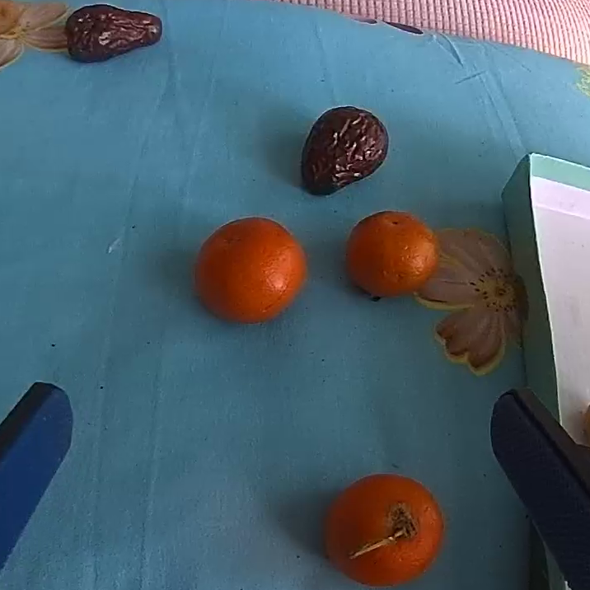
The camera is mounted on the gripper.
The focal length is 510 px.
Query: Were the wrist camera rolled upside down about its lens axis, would the orange at (252, 262) show up to the right or left of the large wrinkled dark-brown fruit at (344, 151)?
Result: right
Query: If the orange at (252, 262) tows the large wrinkled dark-brown fruit at (344, 151) behind it, which way is the pair heading in the image, left or right?
Result: left
